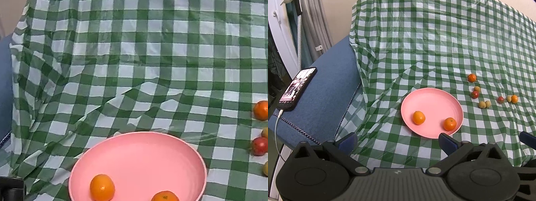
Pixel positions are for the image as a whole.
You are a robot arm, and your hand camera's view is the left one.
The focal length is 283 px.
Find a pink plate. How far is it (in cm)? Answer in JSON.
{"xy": [142, 151], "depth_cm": 46.1}
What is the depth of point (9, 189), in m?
0.110
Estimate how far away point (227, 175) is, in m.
0.418
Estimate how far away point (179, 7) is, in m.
0.619
